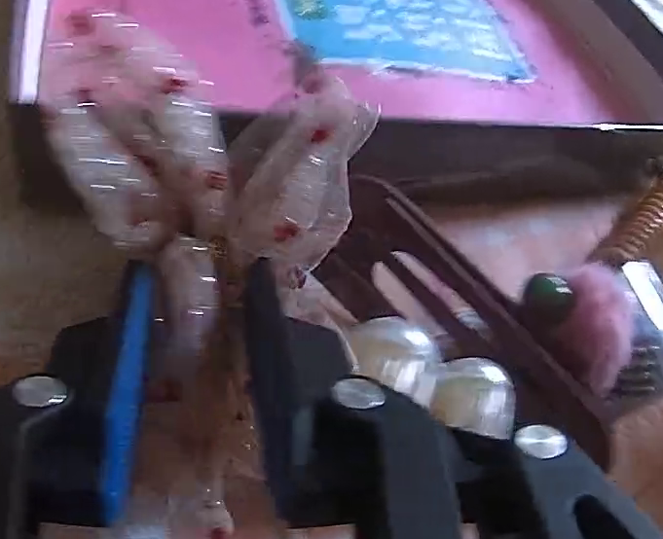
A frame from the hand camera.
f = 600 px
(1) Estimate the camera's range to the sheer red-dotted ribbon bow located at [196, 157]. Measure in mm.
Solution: 115 millimeters.
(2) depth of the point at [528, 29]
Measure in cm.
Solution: 29.0 centimeters.
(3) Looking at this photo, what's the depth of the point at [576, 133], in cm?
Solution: 18.3 centimeters.
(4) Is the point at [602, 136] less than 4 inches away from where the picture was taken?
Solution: No.
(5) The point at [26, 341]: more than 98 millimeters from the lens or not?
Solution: Yes.
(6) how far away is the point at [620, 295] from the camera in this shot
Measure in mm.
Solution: 155 millimeters.
